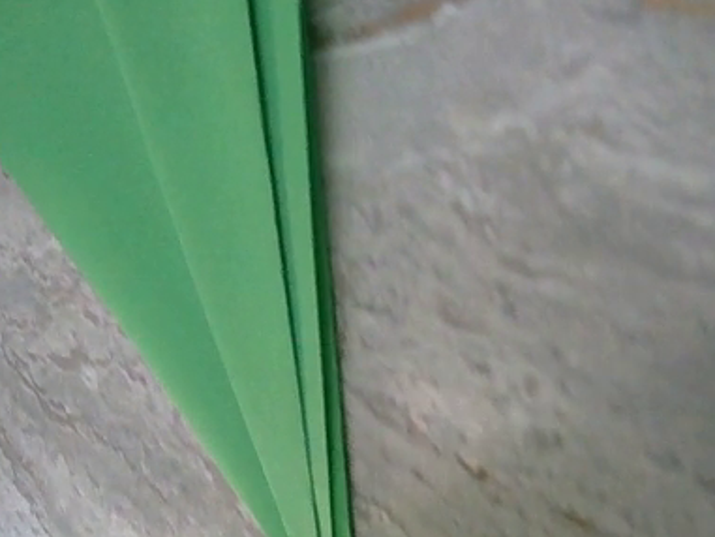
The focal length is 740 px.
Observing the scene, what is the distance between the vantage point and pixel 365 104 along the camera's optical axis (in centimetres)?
7.6

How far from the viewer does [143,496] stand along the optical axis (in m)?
0.113

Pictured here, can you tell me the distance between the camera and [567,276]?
6.5cm

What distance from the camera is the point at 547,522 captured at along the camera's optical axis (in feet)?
0.227

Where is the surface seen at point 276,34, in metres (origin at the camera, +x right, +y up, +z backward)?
(-0.009, 0.025, -0.080)

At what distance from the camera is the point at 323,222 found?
0.266 ft

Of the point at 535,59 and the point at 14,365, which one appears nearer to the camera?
the point at 535,59

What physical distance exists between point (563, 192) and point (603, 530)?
30 millimetres

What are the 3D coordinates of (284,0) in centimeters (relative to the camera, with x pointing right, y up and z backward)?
(-0.8, 2.8, -7.8)

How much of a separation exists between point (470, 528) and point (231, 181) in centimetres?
4.7

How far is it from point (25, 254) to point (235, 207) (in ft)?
0.195

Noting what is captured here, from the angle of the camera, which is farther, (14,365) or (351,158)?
(14,365)

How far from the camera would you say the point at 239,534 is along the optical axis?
0.099 m

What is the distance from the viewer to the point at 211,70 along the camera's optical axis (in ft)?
0.286

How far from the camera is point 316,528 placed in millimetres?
87

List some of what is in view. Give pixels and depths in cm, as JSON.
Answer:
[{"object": "paper", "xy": [158, 168], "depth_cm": 9.6}]

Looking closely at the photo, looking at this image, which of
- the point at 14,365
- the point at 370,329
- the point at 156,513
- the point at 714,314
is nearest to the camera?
the point at 714,314

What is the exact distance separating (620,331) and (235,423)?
51 millimetres
